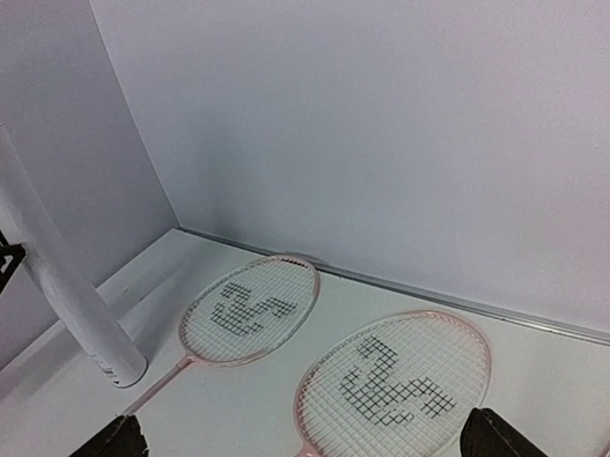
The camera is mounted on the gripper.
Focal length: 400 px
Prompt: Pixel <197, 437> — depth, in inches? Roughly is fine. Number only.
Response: 16

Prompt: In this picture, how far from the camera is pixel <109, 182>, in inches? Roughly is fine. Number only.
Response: 30

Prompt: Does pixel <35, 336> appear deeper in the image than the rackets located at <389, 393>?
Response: yes

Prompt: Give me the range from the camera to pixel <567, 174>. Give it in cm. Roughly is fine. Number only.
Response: 34

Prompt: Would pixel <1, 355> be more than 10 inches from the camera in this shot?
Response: yes

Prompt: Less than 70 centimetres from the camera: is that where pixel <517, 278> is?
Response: yes

